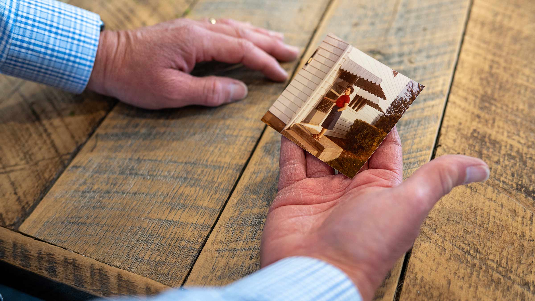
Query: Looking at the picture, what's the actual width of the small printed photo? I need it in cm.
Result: The small printed photo is roughly 9.5cm across.
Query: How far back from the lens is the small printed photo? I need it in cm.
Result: Along the camera's viewing axis, the small printed photo is 27.8cm out.
